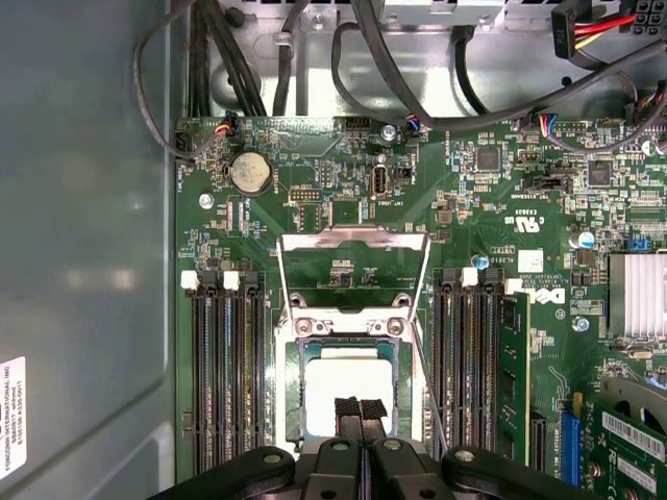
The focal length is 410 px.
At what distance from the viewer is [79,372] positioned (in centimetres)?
13.9

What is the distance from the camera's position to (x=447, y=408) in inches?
8.35

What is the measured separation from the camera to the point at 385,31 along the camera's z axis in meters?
0.23

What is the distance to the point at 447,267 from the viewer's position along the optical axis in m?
0.21

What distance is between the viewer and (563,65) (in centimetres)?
22.7

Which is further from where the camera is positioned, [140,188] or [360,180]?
[360,180]

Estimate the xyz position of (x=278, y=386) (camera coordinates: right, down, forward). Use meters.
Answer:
(-0.028, 0.068, 0.213)

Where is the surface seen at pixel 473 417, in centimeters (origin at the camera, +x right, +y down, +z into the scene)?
(7.2, 8.3, 21.1)

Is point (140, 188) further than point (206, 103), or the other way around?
point (206, 103)

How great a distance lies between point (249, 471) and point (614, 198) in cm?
21.8

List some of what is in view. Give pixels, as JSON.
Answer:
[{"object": "cpu cover", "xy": [354, 239]}]

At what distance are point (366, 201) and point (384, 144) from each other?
31 millimetres

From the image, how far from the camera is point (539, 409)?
0.21 meters

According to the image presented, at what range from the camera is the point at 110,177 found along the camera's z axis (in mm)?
158

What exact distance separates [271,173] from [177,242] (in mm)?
61

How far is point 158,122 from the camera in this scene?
200mm

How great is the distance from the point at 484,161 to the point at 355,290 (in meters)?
0.09

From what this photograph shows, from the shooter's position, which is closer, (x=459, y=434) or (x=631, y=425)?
(x=631, y=425)
